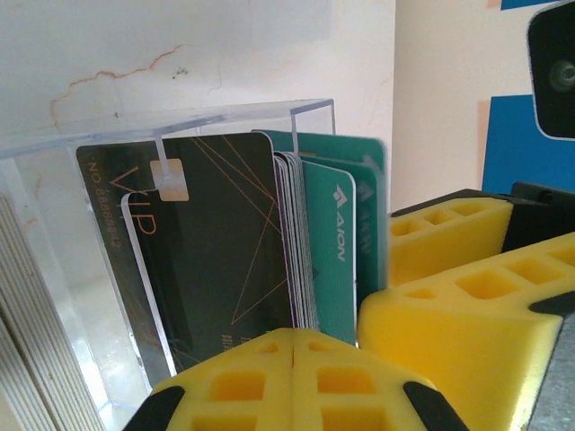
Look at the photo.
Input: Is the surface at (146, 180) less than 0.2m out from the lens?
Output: Yes
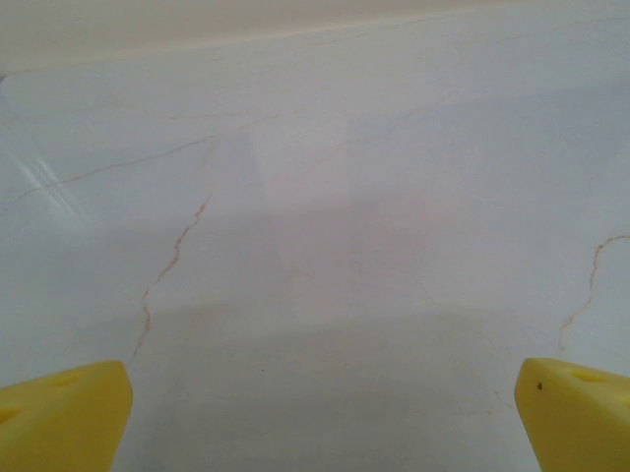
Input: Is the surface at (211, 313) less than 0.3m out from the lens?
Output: Yes
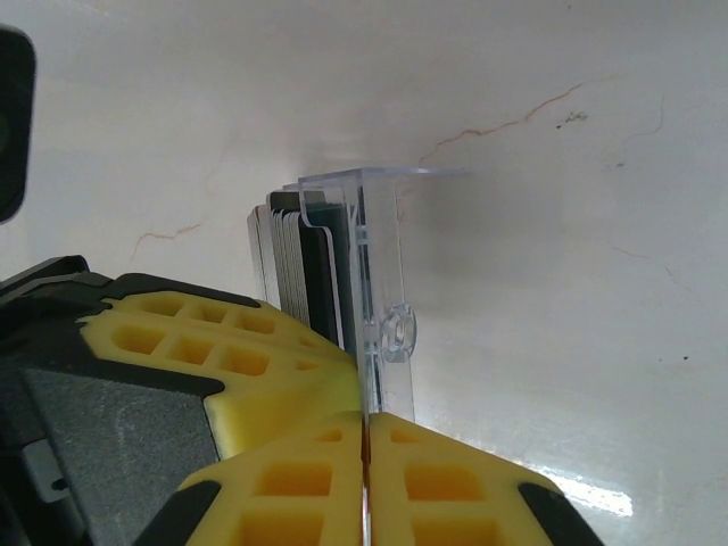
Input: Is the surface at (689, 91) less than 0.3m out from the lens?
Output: Yes
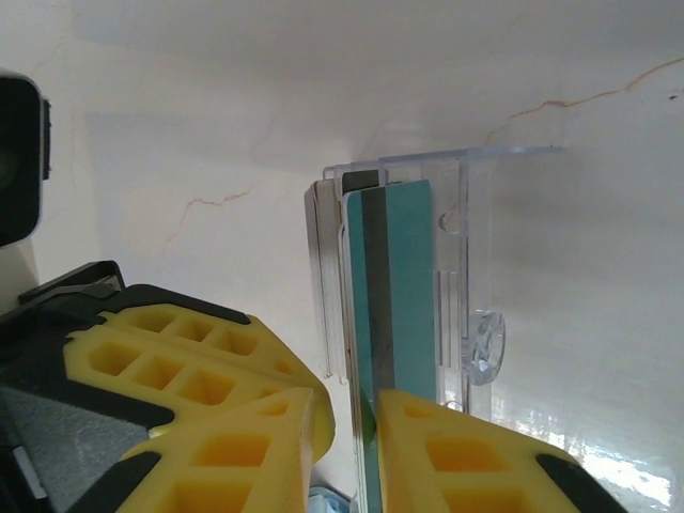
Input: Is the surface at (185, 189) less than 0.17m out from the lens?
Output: No
